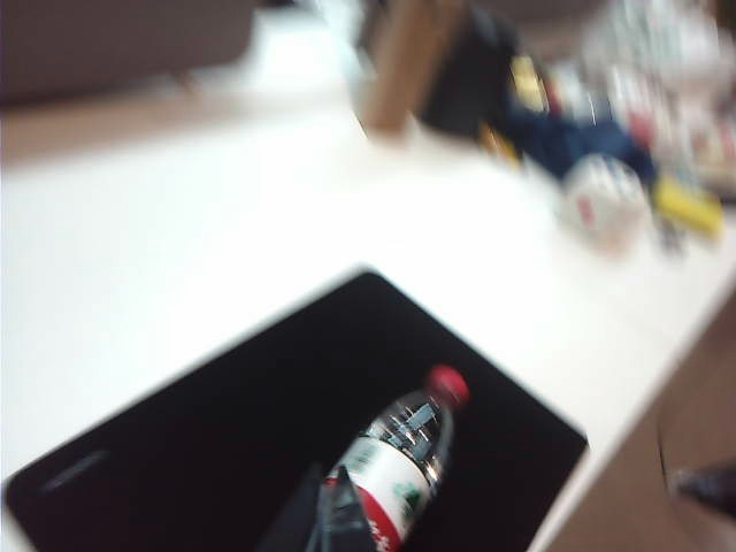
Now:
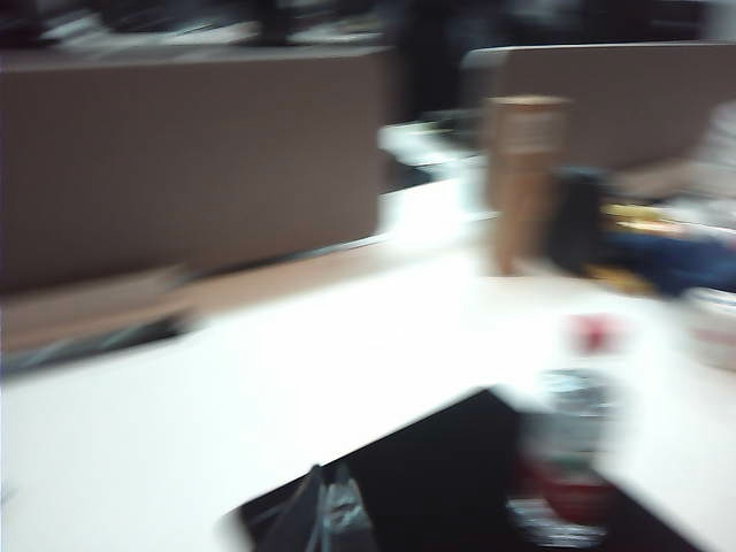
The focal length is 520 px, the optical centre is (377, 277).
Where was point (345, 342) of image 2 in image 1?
[199, 215]
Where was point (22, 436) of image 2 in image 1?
out of view
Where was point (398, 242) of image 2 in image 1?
[259, 85]
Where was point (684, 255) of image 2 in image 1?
[572, 124]
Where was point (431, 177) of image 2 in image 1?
[295, 4]
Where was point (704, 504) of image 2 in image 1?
[590, 386]
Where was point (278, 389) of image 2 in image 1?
[109, 280]
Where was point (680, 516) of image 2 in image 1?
[570, 401]
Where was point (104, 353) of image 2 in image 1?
out of view
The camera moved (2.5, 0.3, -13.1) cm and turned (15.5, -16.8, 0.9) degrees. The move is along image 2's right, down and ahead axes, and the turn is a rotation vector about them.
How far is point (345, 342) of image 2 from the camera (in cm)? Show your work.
Match in image 1: (199, 215)
Lens distortion: small
Corrected for the turn = (199, 215) rotated by (-15.5, 16.8, -0.9) degrees = (359, 359)
Parallax in y = 359 - 342 = 17 px
Pixels from centre = 359 - 277 = 82 px
Depth = (focal length * move down - pixels from centre * move ahead) / parallax = (520 * 0.3 - 82 * (-13.1)) / 17 = (156 - (-1074.2)) / 17 = 1230.2 / 17 = 72.4 cm
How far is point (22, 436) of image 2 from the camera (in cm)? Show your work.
Match in image 1: out of view, so can't triangulate
Estimated depth: about 54.1 cm
